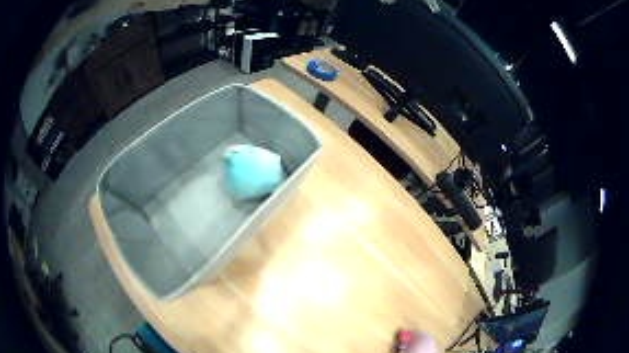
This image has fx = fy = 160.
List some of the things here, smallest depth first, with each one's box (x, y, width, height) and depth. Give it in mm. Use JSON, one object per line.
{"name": "light blue object", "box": [224, 145, 61, 55], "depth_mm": 295}
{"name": "gray plastic bin", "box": [96, 83, 224, 215], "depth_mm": 302}
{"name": "blue tape roll", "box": [307, 59, 31, 22], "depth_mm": 542}

